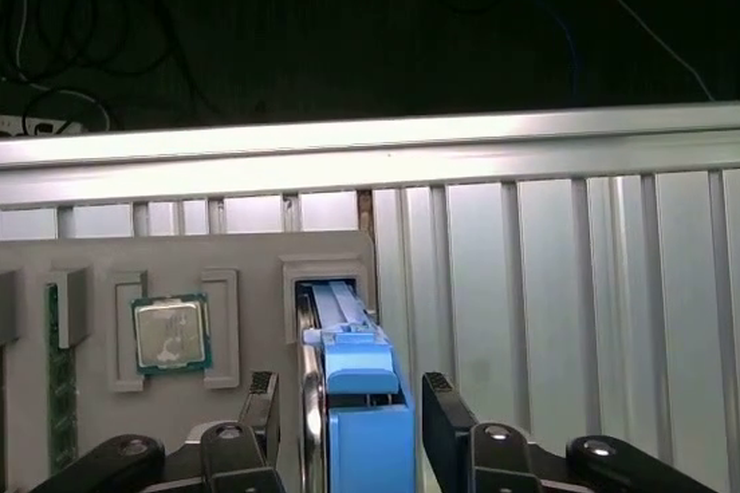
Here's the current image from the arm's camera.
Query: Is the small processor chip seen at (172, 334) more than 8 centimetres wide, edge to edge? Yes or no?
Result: No.
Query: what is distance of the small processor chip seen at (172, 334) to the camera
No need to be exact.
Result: 26 centimetres.
